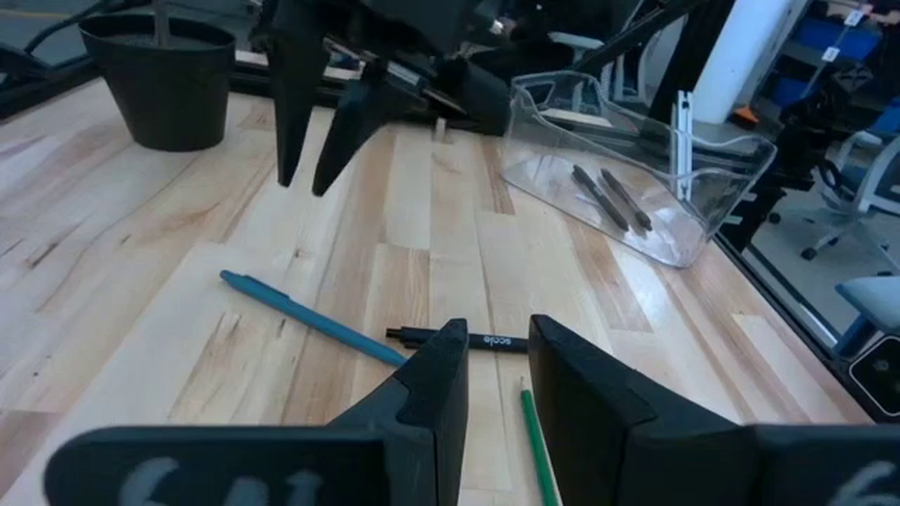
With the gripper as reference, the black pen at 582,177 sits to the right.
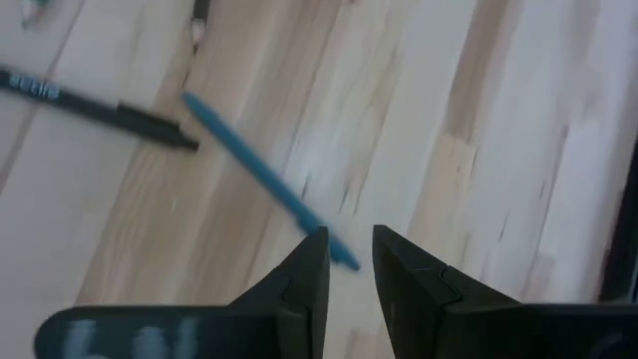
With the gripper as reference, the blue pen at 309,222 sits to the left.
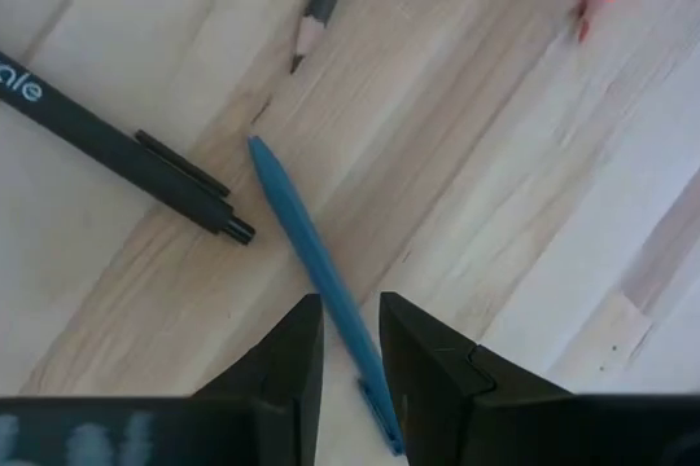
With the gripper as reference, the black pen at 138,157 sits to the left.
